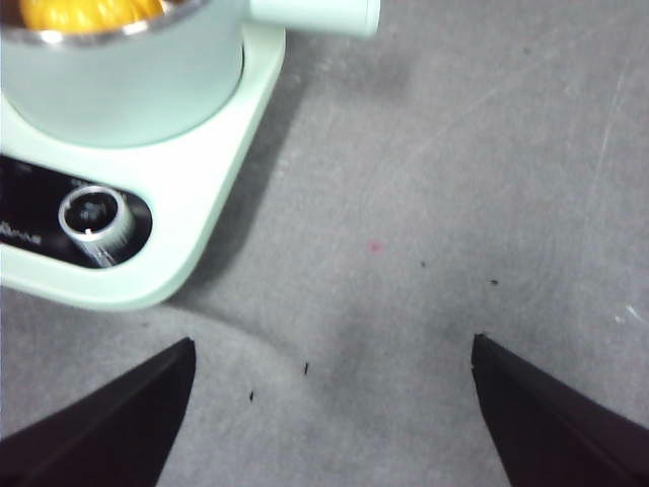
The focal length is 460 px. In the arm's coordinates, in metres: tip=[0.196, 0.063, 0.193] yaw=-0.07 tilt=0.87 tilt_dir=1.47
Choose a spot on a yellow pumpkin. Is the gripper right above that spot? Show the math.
Yellow pumpkin: at (75, 19)
Spot straight below the gripper: (318, 430)
Gap right in the image ≈ -0.144 m
Gap up in the image ≈ 0.196 m
Image right, in the arm's axes = (cos(yaw), sin(yaw)) = (cos(-0.07), sin(-0.07)) = (0.998, -0.070)
Image up, in the arm's axes = (-sin(yaw), cos(yaw)) = (0.070, 0.998)
Move = gap right × image right + gap up × image up = -0.144 × (0.998, -0.070) + 0.196 × (0.070, 0.998) = (-0.130, 0.206) m
Target = tip + move = (0.196, 0.063) + (-0.130, 0.206) = (0.066, 0.269) m
Length of the move = √((-0.130)² + 0.206²) = 0.244 m
Lined up (within 0.02 m)? 0.244 ≥ 0.02, so no
